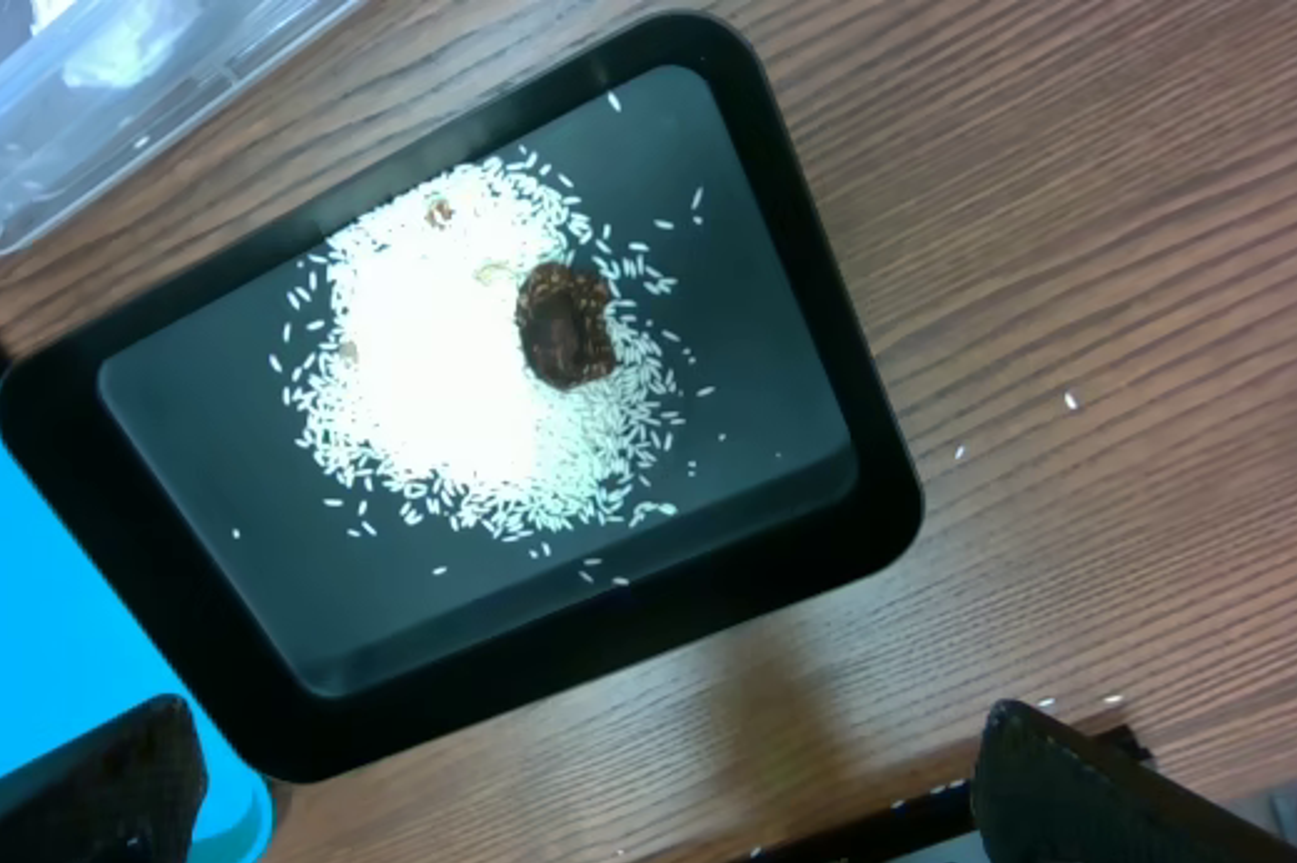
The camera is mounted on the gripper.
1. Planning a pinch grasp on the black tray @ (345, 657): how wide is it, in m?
That'd be about 0.279 m.
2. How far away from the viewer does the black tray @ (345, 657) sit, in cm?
The black tray @ (345, 657) sits about 34.3 cm away.
